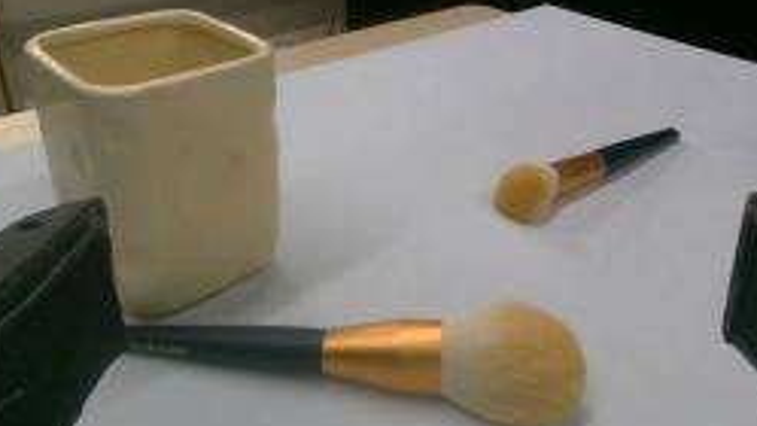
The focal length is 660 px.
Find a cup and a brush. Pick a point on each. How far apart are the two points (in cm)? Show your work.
Cup: pixel (120, 62), depth ~ 29.8 cm
Brush: pixel (497, 360), depth ~ 23.0 cm
Offset across the image ~ 19.5 cm
Depth offset = 29.8 - 23.0 = 6.8 cm
Straight-line distance = sqrt(offset across the image**2 + depth offset**2) = sqrt(19.5**2 + 6.8**2) = 20.7 cm
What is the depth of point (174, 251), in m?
0.27
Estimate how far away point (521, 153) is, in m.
0.43
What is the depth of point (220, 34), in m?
0.29
